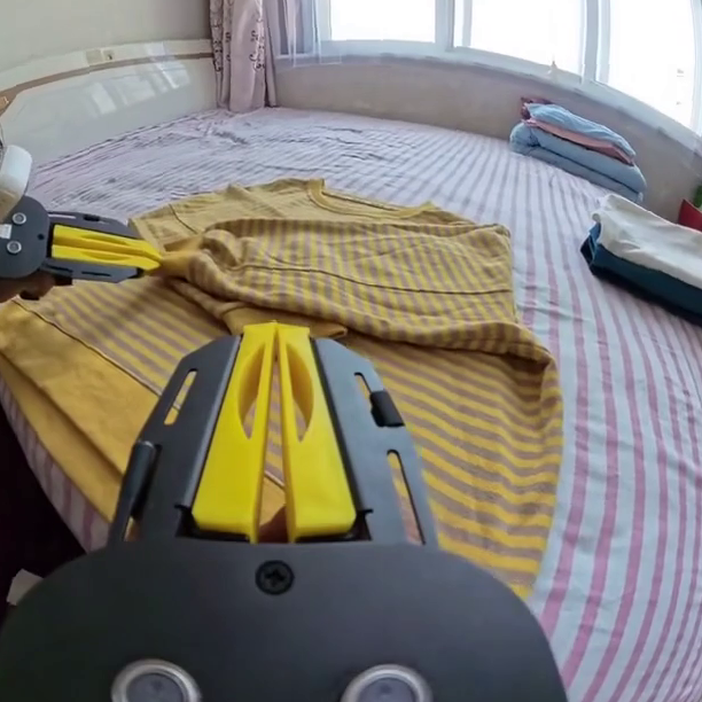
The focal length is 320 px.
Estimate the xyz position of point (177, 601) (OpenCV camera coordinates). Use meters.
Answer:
(-0.025, 0.042, 0.038)

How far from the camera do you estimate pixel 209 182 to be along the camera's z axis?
29.41 inches

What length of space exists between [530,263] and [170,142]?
1.577 metres

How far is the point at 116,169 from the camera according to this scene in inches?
35.44

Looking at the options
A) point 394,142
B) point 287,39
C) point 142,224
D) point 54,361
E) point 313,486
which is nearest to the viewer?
point 313,486

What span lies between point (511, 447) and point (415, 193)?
0.651 meters

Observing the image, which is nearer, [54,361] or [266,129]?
[54,361]

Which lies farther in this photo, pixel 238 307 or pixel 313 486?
pixel 238 307

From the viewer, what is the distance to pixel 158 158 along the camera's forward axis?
969 millimetres

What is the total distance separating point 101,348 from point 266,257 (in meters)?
0.250

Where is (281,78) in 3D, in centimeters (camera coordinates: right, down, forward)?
(-39.9, -197.9, 179.3)

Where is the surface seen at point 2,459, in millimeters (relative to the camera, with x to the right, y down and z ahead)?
(-470, 169, 256)

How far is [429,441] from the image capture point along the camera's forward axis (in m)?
0.277

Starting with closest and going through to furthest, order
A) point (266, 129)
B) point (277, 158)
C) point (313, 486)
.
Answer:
point (313, 486)
point (277, 158)
point (266, 129)

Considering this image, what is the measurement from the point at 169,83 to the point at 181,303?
7.156 ft

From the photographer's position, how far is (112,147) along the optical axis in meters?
1.162

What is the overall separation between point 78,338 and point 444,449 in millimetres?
429

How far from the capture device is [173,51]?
4.338 ft

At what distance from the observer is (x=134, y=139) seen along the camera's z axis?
1.254 metres

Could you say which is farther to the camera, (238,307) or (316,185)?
(316,185)

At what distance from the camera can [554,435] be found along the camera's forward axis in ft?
0.875

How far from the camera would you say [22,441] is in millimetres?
240

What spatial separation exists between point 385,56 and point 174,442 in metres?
2.340
